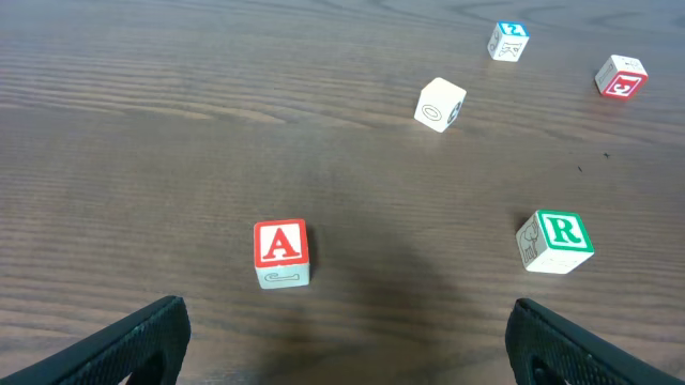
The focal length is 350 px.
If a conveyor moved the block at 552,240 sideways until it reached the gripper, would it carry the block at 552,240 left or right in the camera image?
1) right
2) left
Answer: 2
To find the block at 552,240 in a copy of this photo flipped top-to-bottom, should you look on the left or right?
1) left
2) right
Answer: 2
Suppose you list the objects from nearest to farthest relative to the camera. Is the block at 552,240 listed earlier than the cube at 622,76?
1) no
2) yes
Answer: 2
